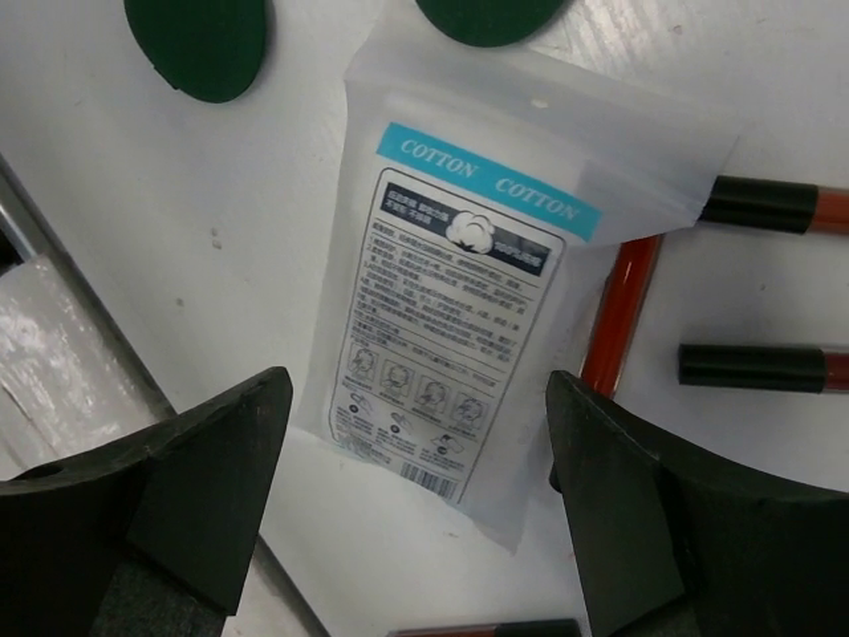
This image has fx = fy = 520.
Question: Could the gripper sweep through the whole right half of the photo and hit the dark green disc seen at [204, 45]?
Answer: no

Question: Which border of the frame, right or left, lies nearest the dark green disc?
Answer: left

